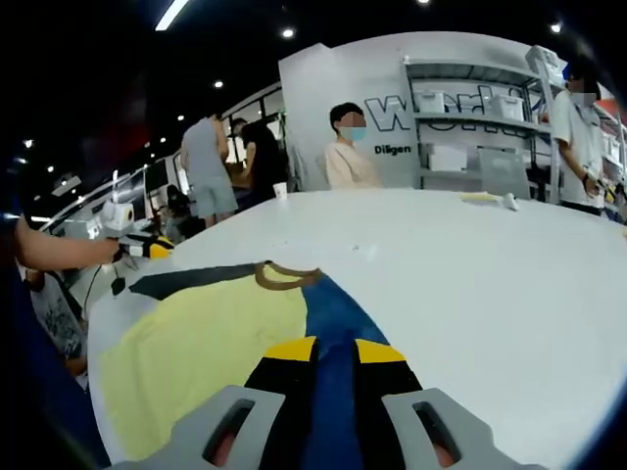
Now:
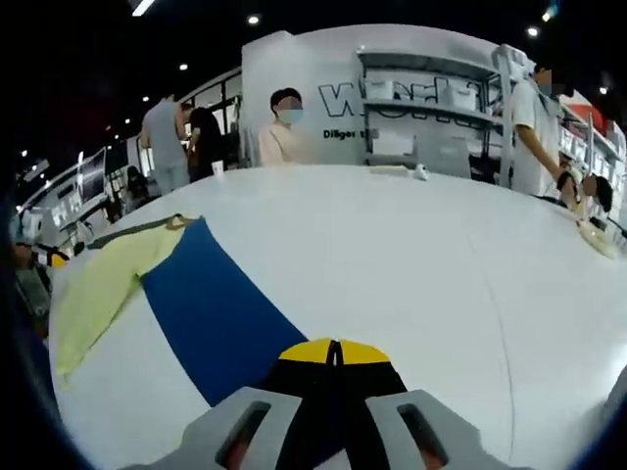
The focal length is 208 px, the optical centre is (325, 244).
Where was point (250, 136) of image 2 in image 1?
[298, 154]
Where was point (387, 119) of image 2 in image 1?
[438, 132]
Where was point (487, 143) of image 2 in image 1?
[534, 152]
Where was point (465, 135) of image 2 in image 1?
[515, 146]
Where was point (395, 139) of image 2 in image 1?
[450, 154]
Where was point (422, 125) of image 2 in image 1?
[472, 137]
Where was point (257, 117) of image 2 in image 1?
[304, 134]
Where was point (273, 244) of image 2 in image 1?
[463, 322]
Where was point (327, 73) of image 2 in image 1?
[371, 86]
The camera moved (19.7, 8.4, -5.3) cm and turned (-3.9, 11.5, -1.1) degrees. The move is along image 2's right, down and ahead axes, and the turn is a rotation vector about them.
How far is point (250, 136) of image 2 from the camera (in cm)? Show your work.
Same point in image 1: (298, 154)
Lens distortion: too large to triangulate
Depth: about 244.0 cm
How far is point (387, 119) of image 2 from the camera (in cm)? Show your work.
Same point in image 1: (438, 132)
Lens distortion: too large to triangulate
Depth: about 207.1 cm
